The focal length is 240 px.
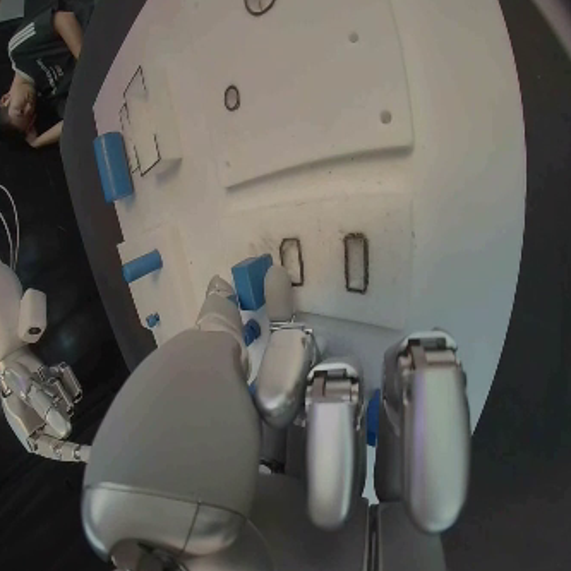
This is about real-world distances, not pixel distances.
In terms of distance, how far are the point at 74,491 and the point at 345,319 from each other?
0.968m

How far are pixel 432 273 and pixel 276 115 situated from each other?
0.096 metres

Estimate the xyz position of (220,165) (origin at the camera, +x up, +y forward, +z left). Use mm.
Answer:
(62, 139, 39)

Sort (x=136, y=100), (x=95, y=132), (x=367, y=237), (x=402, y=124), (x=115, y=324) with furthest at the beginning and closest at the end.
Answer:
(x=115, y=324) → (x=95, y=132) → (x=136, y=100) → (x=367, y=237) → (x=402, y=124)

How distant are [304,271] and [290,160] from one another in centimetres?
4.8

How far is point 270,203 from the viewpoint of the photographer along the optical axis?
136 millimetres

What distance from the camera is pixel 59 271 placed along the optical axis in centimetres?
71.7

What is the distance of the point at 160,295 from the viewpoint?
0.719ft

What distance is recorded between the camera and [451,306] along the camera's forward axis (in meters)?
0.098

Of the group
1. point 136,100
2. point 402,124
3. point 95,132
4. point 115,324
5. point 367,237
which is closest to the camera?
point 402,124

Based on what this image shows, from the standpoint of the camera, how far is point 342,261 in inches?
4.59

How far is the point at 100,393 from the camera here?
843 millimetres

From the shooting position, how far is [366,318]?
0.118 m

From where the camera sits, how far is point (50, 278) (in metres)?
0.685

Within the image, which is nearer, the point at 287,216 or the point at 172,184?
the point at 287,216

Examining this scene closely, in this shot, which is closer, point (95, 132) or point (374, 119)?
point (374, 119)

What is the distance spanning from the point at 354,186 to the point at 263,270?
0.060 metres

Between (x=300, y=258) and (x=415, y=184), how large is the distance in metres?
0.065

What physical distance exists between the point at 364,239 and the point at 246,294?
0.064m

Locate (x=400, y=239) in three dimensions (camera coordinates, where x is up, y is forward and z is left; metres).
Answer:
(0.018, 0.100, -0.052)

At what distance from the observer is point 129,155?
0.188 m

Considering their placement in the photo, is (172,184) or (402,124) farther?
(172,184)

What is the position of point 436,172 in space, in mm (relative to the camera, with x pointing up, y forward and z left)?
(41, 88, -65)
